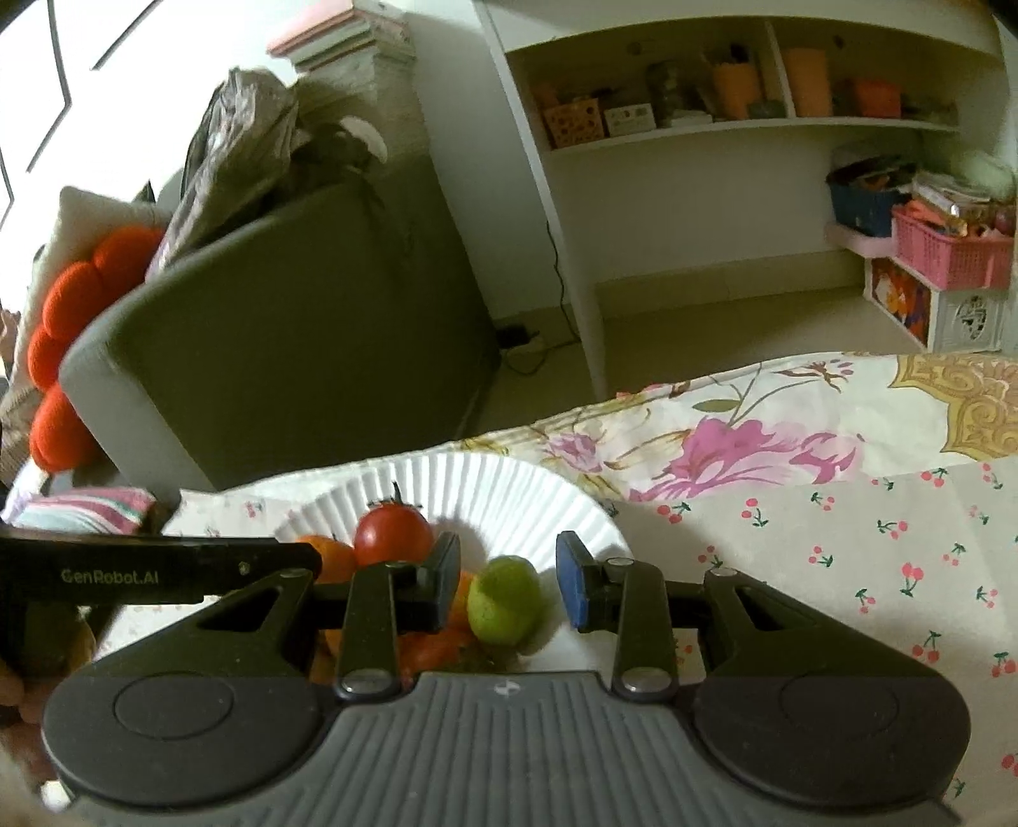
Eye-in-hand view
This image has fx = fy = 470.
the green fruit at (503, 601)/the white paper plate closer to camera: green fruit
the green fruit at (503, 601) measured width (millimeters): 27
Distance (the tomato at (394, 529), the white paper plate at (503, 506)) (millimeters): 51
